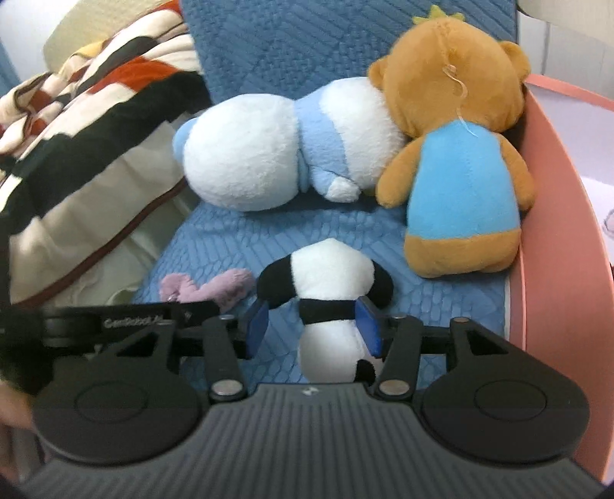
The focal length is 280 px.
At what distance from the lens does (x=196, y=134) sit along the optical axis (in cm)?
23.3

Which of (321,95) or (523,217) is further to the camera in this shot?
(321,95)

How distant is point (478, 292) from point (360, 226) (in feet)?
0.41

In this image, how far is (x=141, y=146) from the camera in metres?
0.28

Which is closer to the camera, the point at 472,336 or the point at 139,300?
the point at 472,336

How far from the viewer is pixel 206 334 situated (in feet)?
0.27

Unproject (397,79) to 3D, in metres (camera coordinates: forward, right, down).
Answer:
(0.176, 0.065, -0.121)

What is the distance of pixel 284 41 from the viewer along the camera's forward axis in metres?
0.25

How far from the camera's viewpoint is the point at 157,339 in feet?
0.25

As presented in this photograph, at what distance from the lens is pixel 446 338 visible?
8.4 cm

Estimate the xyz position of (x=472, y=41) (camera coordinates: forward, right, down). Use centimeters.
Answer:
(13.0, 11.0, -13.7)

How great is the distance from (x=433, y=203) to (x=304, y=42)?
0.705ft

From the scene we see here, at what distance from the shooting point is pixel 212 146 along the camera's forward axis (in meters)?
0.22

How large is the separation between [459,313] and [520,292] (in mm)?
52

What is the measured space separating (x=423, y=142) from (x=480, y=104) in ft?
0.17

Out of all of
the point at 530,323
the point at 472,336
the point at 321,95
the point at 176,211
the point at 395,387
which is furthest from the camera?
the point at 176,211

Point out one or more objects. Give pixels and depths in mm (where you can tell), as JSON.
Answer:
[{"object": "big white-and-blue plush", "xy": [276, 150], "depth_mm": 219}, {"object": "blue quilted backrest", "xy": [288, 42], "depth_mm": 244}, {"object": "black-and-white panda plush", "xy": [329, 307]}, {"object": "blue shirt", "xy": [456, 153], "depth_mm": 157}]

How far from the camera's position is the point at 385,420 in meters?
0.05
